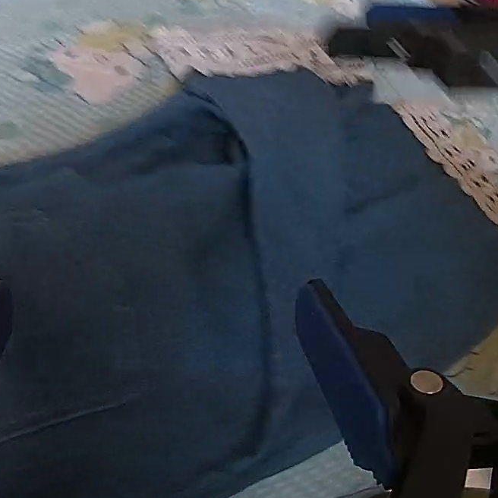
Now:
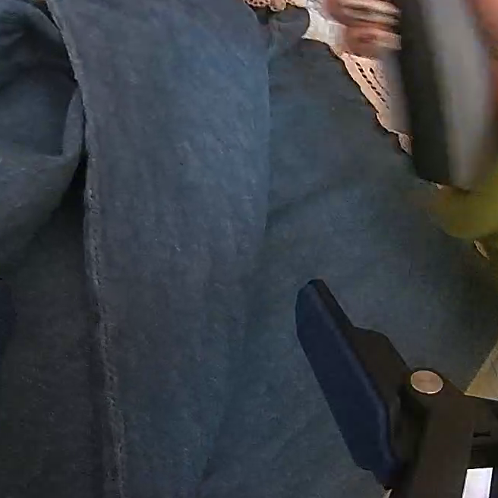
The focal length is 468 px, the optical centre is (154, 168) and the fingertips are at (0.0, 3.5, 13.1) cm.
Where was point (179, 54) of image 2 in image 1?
[289, 123]
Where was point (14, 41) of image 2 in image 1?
[201, 121]
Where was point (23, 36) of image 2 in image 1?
[206, 119]
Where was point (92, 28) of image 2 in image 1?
[240, 111]
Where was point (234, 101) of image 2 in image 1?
[326, 150]
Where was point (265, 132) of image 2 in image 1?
[343, 168]
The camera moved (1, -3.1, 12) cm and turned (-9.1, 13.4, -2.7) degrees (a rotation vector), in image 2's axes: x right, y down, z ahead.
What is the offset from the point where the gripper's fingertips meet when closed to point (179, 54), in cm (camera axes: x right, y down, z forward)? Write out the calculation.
Same point in image 1: (289, 123)
Lens distortion: small
Corrected for the turn = (289, 123) rotated by (9.1, -13.4, 2.7) degrees = (182, 53)
Disparity in x = 182 − 179 = 3 px, too small to triangulate
Depth ≈ 17.8 cm
Right of the camera = (x − centre x) × depth ÷ focal length = (179 − 154) × 17.8 ÷ 468 = 1.0 cm
Down from the camera = (y − centre y) × depth ÷ focal length = (54 − 168) × 17.8 ÷ 468 = -4.3 cm
From the fingertips = (right, down, depth) − fingertips = (1.0, -4.3, 17.8) − (0.0, 3.5, 13.1) = (1.0, -7.8, 4.7) cm
If I closed now, would that point be between the fingertips? no
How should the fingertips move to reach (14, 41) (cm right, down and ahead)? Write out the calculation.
Same point in image 1: (201, 121)
Lens distortion: too large to triangulate
Depth ≈ 15.8 cm
Right of the camera ≈ -5.0 cm
Down from the camera ≈ -4.5 cm
From the fingertips = (right, down, depth) − fingertips = (-5.0, -4.5, 15.8) − (0.0, 3.5, 13.1) = (-5.0, -8.0, 2.7) cm
If I closed now, would that point be between the fingertips? no
